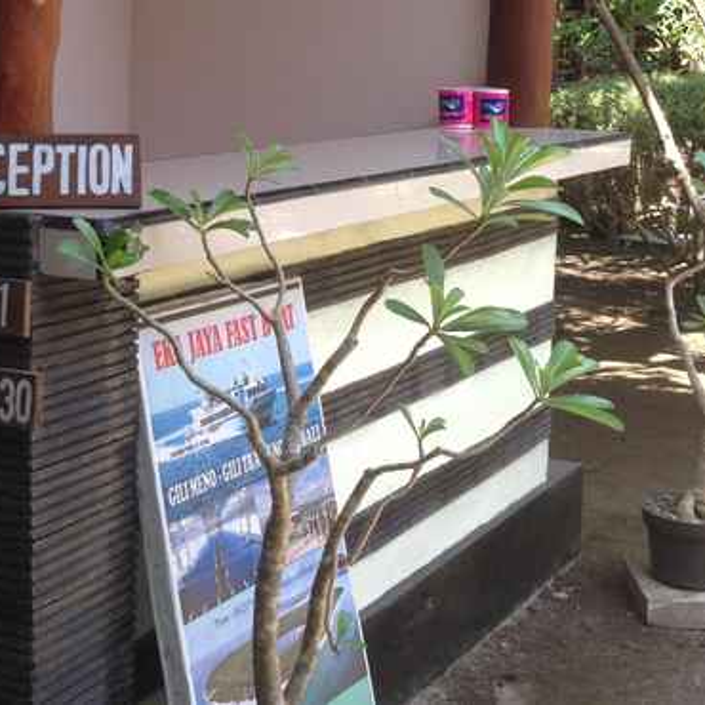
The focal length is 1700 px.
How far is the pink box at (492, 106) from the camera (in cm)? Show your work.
Edges: (485, 87), (485, 126)
Physical size: about 14.5 cm
Size in pixels = 126 - 87 = 39 px
Distance from the camera = focal length * physical size / size in pixels = 1700 * 14.5 / 39 = 632.1 cm
